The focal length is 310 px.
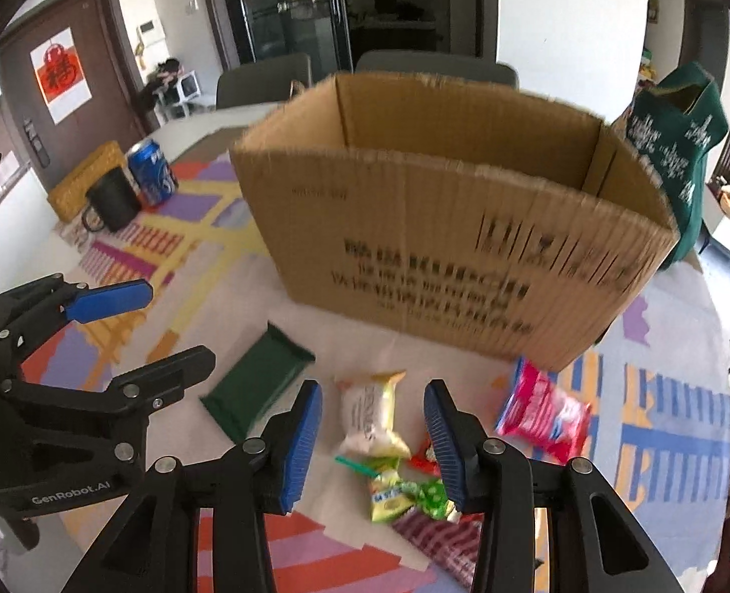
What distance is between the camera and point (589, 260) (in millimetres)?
108

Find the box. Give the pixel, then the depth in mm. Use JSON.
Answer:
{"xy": [448, 240], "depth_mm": 137}

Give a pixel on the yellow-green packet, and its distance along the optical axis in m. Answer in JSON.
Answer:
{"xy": [401, 497], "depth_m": 0.155}

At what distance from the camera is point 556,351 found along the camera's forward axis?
0.17 meters

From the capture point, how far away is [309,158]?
0.13 m

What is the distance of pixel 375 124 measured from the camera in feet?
0.80

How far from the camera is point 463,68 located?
0.49 m

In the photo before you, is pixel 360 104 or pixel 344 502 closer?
pixel 344 502

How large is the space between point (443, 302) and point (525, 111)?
0.534 feet

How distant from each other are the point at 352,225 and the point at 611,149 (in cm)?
19.3

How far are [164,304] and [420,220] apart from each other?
0.29 meters

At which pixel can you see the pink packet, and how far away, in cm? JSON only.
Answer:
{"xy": [543, 415], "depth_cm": 15.9}

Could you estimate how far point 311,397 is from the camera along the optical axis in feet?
0.35

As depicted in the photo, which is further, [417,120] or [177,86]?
[177,86]

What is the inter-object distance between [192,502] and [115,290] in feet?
0.44

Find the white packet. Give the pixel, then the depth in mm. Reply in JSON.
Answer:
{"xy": [370, 412], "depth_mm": 174}

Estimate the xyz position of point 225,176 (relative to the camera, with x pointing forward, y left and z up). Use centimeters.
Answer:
(43.2, 22.4, 19.3)

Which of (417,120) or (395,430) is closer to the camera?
(395,430)

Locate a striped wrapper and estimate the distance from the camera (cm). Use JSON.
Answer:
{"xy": [444, 540], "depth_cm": 13.8}

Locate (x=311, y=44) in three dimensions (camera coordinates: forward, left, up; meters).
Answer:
(1.225, 0.298, 1.356)

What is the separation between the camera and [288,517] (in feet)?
0.53

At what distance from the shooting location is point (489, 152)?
22.3 centimetres
